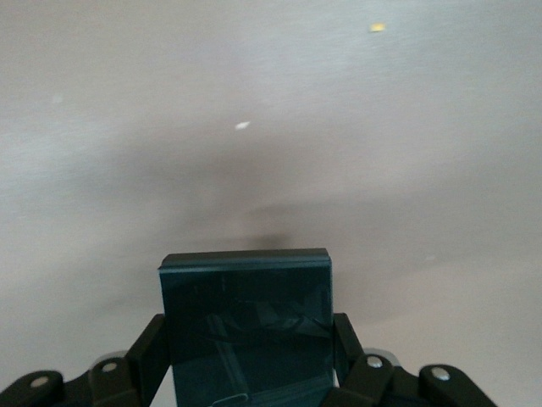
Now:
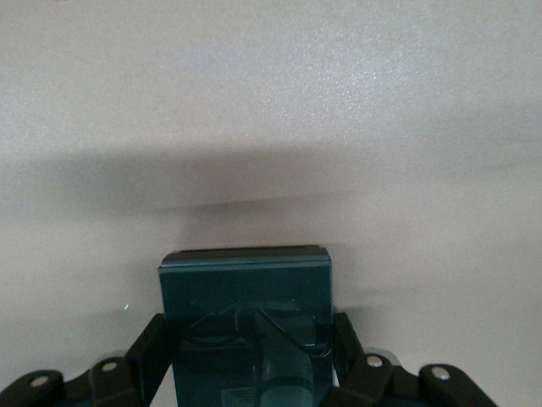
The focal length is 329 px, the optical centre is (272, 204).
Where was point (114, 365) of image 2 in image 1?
on the gripper
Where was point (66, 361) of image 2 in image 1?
[388, 306]
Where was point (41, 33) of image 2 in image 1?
[368, 61]
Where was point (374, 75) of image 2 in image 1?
out of view
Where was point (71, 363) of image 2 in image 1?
[392, 307]
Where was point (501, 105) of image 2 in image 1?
out of view
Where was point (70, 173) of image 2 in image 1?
[391, 162]
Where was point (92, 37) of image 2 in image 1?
[407, 54]
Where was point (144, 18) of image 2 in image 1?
[447, 29]
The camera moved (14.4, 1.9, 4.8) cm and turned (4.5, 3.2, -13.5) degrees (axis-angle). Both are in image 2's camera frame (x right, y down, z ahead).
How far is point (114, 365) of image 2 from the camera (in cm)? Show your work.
Same point in image 1: it moves with the camera, so can't triangulate
Depth by eye ≈ 11.0 cm
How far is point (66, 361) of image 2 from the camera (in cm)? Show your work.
Same point in image 1: (388, 306)
Lens distortion: small
Corrected for the turn = (388, 306) rotated by (-4.5, -3.2, 13.5) degrees = (341, 356)
Disparity in x = 341 - 66 = 275 px
Pixels from centre = 341 - 272 = 69 px
Depth = (focal length · move right - pixels from centre · move ahead) / disparity = (329 · 14.4 - 69 · 4.8) / 275 = (4737.6 - 331.2) / 275 = 4406.4 / 275 = 16.0 cm
